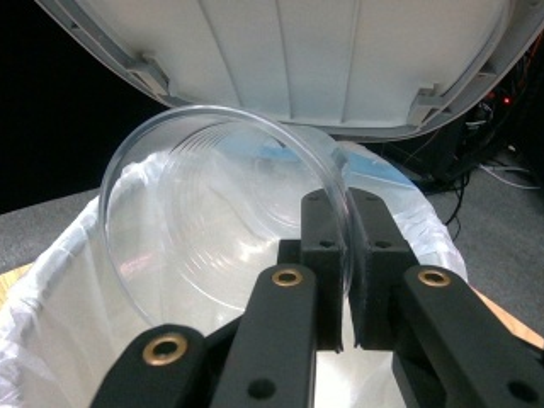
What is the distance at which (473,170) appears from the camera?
182.3cm

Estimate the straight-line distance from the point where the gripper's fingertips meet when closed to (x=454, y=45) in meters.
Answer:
0.097

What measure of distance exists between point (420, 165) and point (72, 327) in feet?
5.417

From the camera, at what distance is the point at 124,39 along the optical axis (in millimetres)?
192

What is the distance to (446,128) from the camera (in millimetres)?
1453

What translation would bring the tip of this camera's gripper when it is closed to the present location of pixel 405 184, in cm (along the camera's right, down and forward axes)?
(6.2, -1.8, 10.4)

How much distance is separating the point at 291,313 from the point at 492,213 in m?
1.786

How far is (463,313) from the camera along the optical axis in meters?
0.058

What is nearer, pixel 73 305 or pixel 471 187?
pixel 73 305

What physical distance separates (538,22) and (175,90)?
0.189 metres

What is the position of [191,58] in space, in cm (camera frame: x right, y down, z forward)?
(-4.2, -7.7, 19.9)

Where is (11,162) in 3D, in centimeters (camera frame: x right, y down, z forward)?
(-73.1, -11.7, 109.7)

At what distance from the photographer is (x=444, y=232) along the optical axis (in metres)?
0.188

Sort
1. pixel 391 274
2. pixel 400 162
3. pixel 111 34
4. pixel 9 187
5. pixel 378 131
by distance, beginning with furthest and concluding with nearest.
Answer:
pixel 400 162 → pixel 9 187 → pixel 378 131 → pixel 111 34 → pixel 391 274

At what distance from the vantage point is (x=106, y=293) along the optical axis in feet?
0.699

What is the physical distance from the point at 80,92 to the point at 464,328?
120.7cm

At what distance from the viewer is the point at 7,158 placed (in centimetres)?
108.9

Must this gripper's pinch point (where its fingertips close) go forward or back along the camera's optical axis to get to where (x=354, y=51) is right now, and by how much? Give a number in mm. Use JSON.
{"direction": "forward", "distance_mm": 56}

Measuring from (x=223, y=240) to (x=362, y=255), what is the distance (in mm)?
102

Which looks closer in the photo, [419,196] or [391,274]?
[391,274]

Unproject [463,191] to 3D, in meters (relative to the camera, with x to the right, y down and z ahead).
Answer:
(0.905, -0.060, 1.676)

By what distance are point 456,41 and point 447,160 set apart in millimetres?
1594

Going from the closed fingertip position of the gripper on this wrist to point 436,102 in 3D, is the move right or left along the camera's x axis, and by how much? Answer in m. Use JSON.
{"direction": "right", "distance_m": 0.063}

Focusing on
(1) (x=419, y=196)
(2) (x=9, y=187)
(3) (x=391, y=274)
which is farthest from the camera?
(2) (x=9, y=187)

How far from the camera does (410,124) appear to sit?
0.704 feet

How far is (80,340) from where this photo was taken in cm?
19.3

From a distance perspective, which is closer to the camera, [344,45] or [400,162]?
[344,45]
